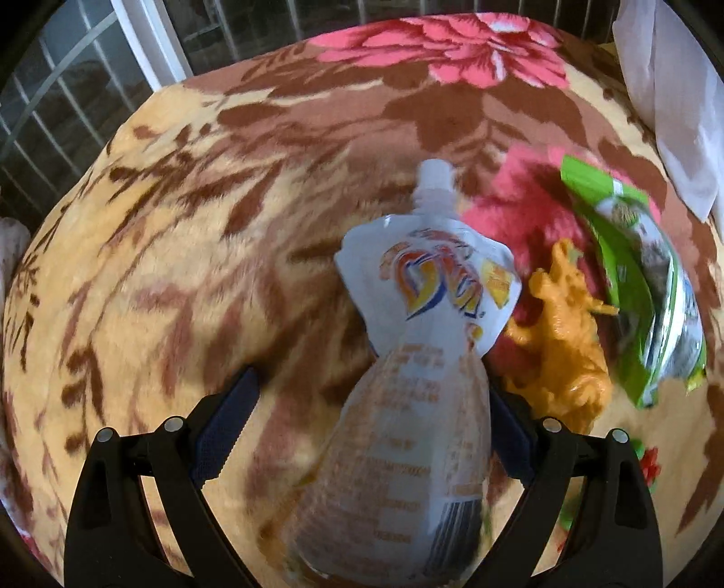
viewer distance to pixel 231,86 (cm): 22.4
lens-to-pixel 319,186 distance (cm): 14.9
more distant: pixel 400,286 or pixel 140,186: pixel 140,186
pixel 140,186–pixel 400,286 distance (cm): 24.2
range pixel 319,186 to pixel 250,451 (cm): 14.0
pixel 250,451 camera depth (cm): 9.9
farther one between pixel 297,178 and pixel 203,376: pixel 297,178
